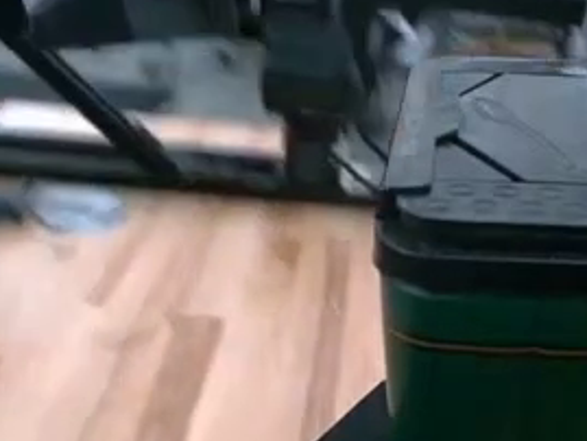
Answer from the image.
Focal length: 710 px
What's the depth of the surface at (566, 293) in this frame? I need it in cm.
5.7
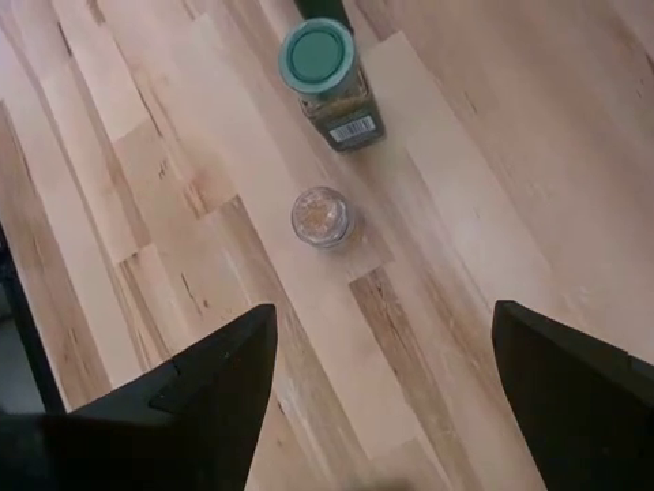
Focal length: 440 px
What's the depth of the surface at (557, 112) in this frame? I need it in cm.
31.0
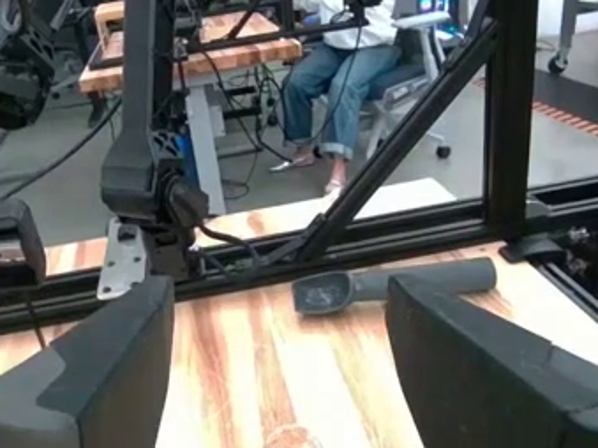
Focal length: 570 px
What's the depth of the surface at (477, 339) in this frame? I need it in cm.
8.0
